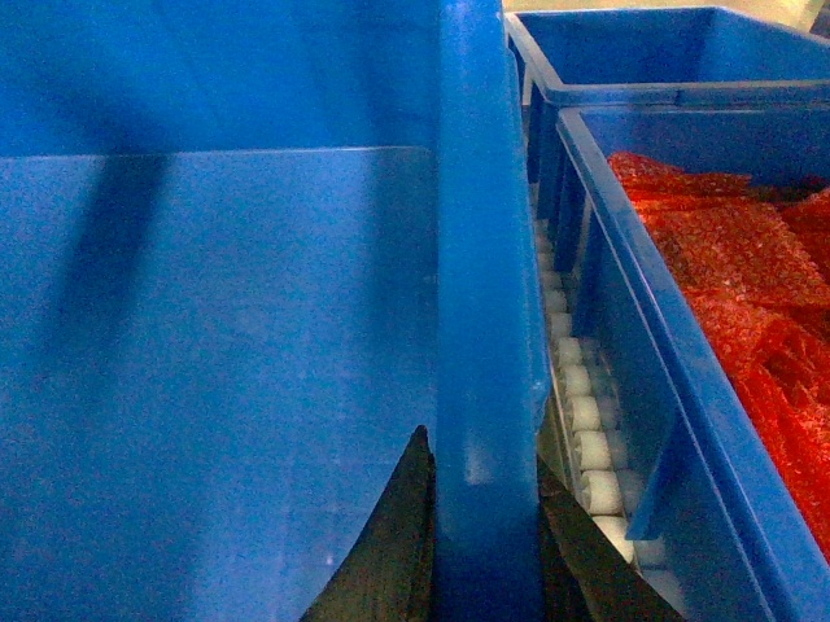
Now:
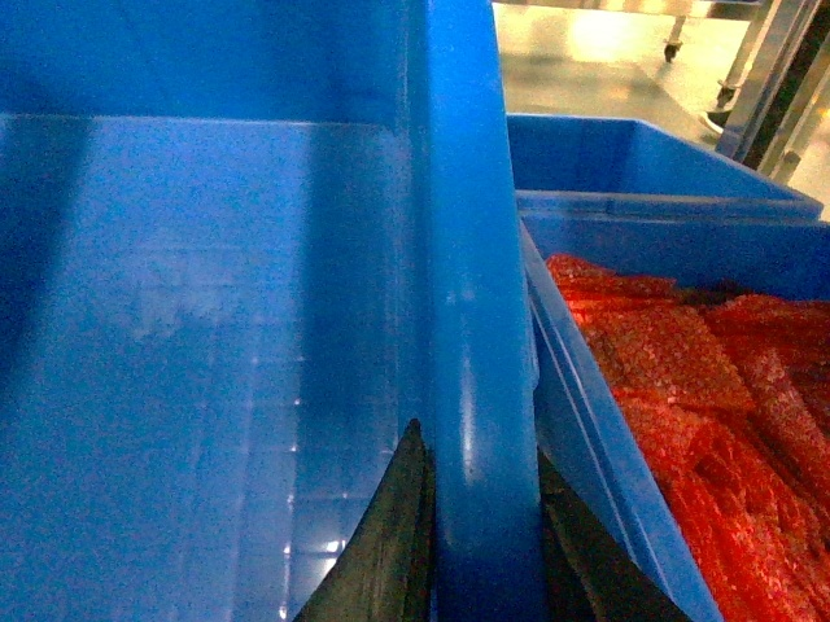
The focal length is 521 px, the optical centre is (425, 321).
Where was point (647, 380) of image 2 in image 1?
[714, 279]
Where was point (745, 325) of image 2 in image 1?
[829, 222]
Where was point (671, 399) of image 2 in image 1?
[740, 297]
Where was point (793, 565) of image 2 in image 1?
out of view
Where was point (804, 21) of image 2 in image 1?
out of view
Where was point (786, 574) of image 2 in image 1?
out of view
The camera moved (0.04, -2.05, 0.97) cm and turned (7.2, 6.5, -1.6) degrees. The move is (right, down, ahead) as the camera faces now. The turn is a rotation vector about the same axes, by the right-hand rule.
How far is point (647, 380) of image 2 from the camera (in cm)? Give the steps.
Match in image 1: (714, 279)
Lens distortion: small
Without the rotation = (714, 279) rotated by (-7.2, -6.5, 1.6) degrees = (641, 352)
Shift in y = 352 - 380 = -28 px
Pixels from centre = 352 - 321 = 31 px
Depth = (focal length * move down - pixels from centre * move ahead) / shift = (521 * (-2.05) - 31 * 0.97) / (-28) = (-1068.05 - 30.07) / (-28) = -1098.12 / (-28) = 39.2 cm
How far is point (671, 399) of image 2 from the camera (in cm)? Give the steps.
Match in image 1: (740, 297)
Lens distortion: small
Without the rotation = (740, 297) rotated by (-7.2, -6.5, 1.6) degrees = (665, 370)
Shift in y = 370 - 399 = -29 px
Pixels from centre = 370 - 321 = 49 px
Depth = (focal length * move down - pixels from centre * move ahead) / shift = (521 * (-2.05) - 49 * 0.97) / (-29) = (-1068.05 - 47.53) / (-29) = -1115.58 / (-29) = 38.5 cm
